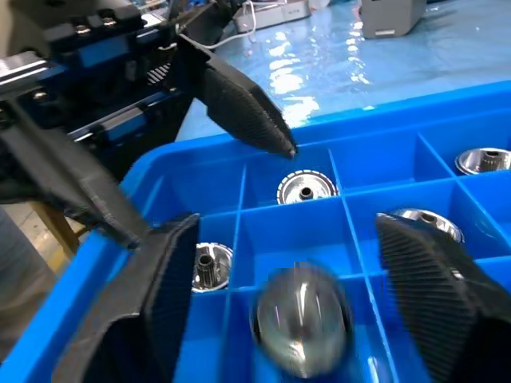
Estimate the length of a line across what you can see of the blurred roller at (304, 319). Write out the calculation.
Real span: about 3.3 cm
Endpoints: (255, 333), (346, 308)
Apparent span = sqrt((346 - 255)^2 + (333 - 308)^2) = 94 px
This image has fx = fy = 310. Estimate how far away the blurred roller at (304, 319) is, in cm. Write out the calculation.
Distance from the camera = focal length * real span / apparent span = 310 * 3.3 / 94 = 10.9 cm
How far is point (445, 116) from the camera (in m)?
0.18
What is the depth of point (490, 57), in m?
0.36
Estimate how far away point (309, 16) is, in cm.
80.9
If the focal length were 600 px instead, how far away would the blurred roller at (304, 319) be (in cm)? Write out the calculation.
Distance from the camera = focal length * real span / apparent span = 600 * 3.3 / 94 = 21.1 cm
